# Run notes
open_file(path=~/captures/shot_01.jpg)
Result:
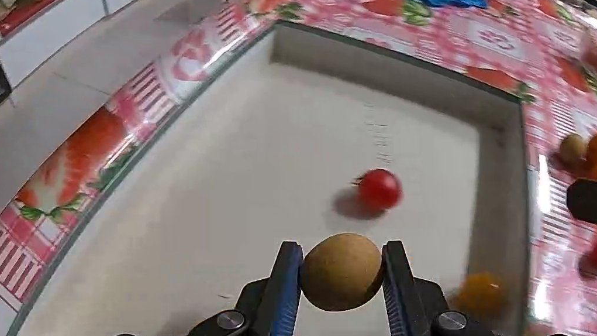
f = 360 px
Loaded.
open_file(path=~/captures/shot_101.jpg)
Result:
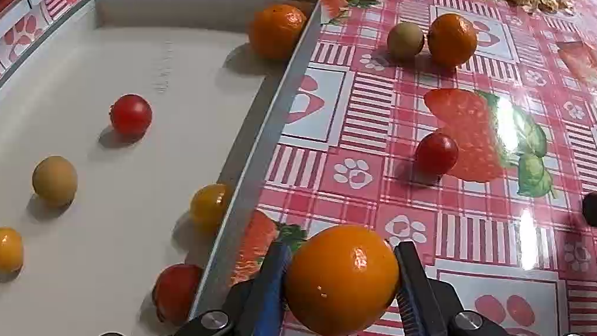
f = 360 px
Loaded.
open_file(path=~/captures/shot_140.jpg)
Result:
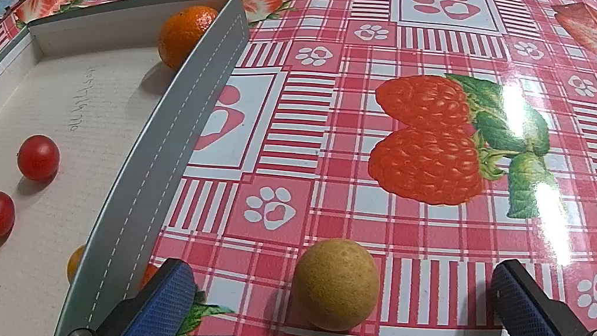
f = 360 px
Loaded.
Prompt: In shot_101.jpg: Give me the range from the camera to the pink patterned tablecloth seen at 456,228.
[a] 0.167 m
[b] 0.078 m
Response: a

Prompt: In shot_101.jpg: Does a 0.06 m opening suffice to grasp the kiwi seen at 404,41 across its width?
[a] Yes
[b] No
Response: a

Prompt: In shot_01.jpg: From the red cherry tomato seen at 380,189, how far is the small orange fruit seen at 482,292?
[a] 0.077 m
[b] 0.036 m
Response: a

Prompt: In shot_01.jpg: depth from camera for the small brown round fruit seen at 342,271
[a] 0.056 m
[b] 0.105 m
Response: b

